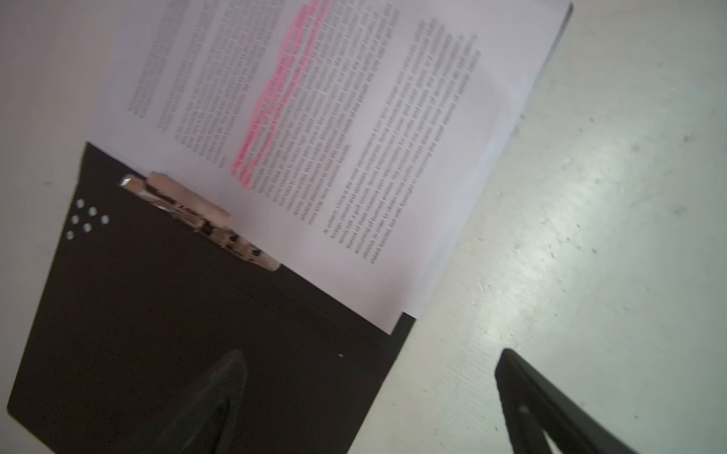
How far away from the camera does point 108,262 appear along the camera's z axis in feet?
0.729

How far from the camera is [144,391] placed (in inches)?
8.69

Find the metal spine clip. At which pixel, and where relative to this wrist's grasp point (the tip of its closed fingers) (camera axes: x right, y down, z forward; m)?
(200, 220), offset (-0.129, -0.053, 0.107)

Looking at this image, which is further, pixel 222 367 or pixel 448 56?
pixel 448 56

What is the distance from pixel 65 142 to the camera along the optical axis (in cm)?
22.8

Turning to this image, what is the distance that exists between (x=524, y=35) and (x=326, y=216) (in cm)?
16.2

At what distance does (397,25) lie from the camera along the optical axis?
0.544ft

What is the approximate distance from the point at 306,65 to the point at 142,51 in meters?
0.145

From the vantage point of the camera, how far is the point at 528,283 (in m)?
0.160

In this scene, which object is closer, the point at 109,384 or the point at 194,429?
the point at 194,429

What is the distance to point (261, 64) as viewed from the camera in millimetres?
186

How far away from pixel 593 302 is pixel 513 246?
5.5cm

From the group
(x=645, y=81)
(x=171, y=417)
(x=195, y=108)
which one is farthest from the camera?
(x=195, y=108)

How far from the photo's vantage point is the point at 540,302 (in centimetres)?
15.9

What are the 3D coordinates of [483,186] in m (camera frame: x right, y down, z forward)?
(0.076, -0.022, 0.161)

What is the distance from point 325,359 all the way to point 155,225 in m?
0.174

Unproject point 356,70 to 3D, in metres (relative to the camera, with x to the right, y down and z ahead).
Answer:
(-0.006, -0.097, 0.172)

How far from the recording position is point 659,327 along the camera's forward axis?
148 mm
